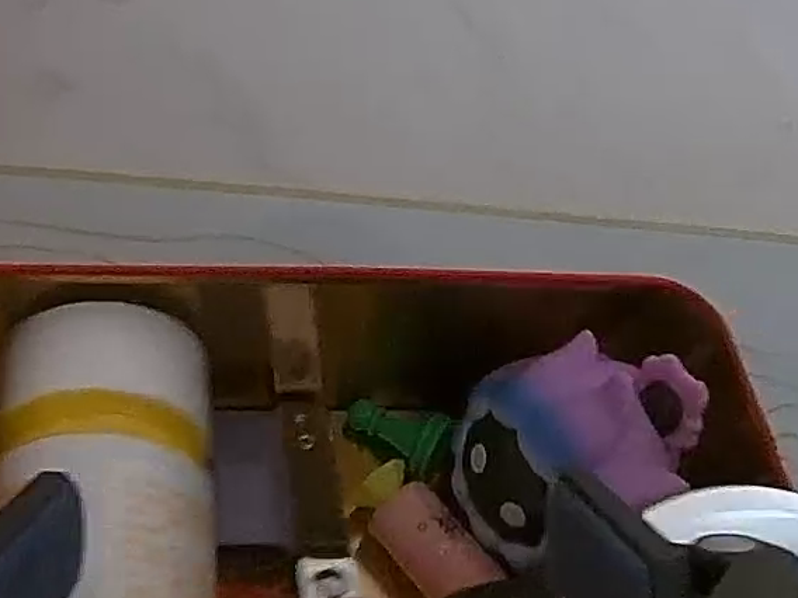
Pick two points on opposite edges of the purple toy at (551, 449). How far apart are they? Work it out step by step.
Actual size ≈ 5.7 cm
Endpoints: (455, 498), (694, 378)
Size in the image = √((694 - 455)² + (498 - 378)²) = 267 px
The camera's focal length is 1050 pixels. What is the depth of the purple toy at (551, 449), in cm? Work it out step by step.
Depth = focal length · actual size / size in the image = 1050 · 5.7 / 267 = 22.4 cm
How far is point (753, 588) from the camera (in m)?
0.09
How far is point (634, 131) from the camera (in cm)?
37.1
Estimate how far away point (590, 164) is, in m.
0.35
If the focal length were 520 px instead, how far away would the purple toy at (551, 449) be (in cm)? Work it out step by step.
Depth = focal length · actual size / size in the image = 520 · 5.7 / 267 = 11.1 cm
